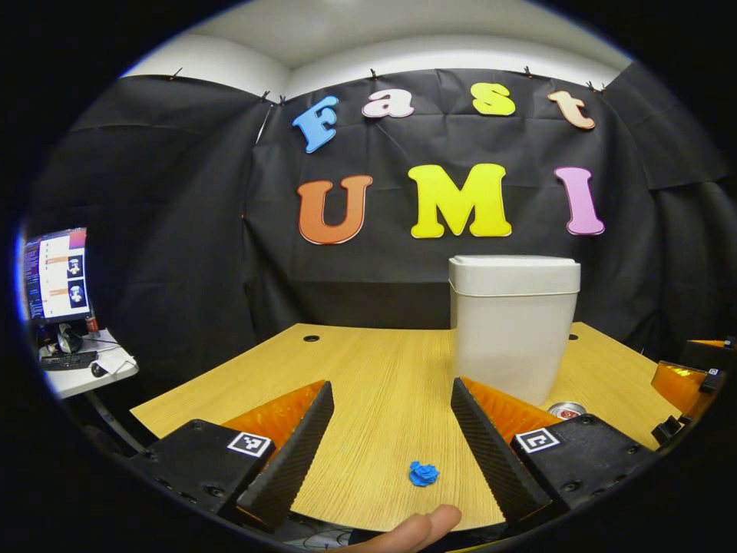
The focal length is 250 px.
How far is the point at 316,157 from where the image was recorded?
0.84 meters

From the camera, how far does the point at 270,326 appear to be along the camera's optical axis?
893 millimetres

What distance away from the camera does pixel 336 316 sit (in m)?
0.82

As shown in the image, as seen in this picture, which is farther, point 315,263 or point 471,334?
point 315,263

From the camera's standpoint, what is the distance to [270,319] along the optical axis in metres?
0.89

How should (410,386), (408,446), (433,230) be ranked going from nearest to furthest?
(408,446) < (410,386) < (433,230)

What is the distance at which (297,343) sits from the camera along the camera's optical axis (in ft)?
2.17

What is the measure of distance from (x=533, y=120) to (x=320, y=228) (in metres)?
0.95

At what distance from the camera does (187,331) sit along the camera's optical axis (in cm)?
67.2

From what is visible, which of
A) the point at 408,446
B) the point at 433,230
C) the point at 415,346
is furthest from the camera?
the point at 433,230

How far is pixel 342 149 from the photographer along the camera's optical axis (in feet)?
2.70

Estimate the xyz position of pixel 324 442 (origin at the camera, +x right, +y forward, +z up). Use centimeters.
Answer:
(-7.0, 26.5, -26.1)

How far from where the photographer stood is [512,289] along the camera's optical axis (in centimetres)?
25.6

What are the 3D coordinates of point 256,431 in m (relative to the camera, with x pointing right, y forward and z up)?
(-0.052, 0.079, -0.075)

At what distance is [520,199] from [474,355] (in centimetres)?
65.5

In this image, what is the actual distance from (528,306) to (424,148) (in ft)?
2.44

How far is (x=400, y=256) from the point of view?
0.77m

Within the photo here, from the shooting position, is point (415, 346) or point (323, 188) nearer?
point (415, 346)

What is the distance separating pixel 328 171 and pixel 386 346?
0.71 meters

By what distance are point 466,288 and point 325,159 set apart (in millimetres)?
815

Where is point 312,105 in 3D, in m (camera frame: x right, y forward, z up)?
(-0.291, 0.856, 0.899)

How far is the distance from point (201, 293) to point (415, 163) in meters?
0.91
